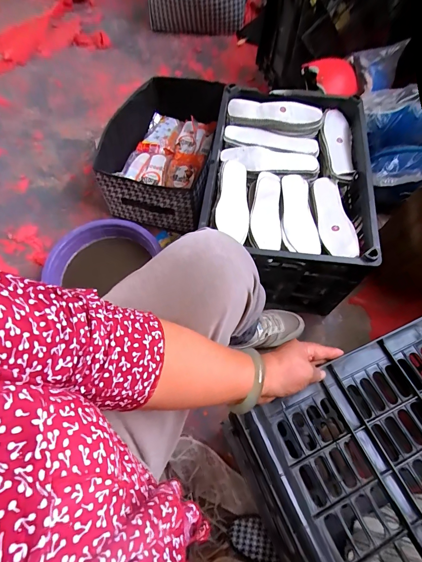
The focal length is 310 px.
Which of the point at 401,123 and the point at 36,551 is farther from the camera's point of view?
the point at 401,123

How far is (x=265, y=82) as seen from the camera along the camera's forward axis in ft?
3.956

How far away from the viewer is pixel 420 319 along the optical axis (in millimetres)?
458

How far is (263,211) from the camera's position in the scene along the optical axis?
66.9cm

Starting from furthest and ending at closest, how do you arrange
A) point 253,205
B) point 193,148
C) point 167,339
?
point 193,148
point 253,205
point 167,339

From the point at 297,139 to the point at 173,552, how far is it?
31.95 inches

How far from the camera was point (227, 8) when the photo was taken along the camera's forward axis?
3.863ft

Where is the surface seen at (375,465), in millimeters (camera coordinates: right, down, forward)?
(199, 225, 377)

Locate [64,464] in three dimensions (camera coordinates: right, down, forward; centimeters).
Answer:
(-8.4, 10.5, 17.8)

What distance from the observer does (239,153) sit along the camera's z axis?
73.8 cm

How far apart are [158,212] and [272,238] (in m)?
0.369

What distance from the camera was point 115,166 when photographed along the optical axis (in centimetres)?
94.8

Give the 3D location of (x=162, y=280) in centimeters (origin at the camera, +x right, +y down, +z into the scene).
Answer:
(-5.4, 0.0, 34.0)

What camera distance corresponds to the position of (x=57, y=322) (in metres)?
0.230

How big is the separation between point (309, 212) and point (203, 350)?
1.612 ft

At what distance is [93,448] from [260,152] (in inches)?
28.38

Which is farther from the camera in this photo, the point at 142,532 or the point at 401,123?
the point at 401,123

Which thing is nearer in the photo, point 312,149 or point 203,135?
point 312,149

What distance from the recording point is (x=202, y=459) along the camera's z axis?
673 mm

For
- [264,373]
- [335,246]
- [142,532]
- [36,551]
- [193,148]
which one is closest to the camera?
[36,551]

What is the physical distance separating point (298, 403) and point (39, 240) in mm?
921

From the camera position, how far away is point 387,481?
0.370 m

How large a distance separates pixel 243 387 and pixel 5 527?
23.4 centimetres
